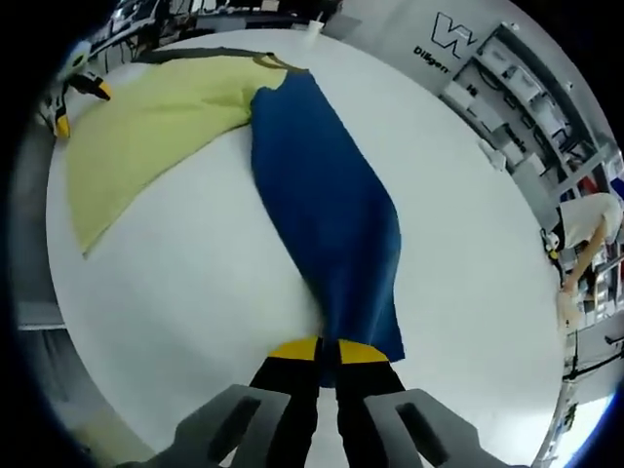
Looking through the camera, point (277,298) is about 12.8 cm away.
Seen from the camera, point (440,212) lies at a depth of 22.9 cm.
Point (174,118) is at a depth of 15.5 cm.
From where the picture was taken, point (183,328) is about 9.9 cm away.
The camera sees point (408,249) at a depth of 18.3 cm.
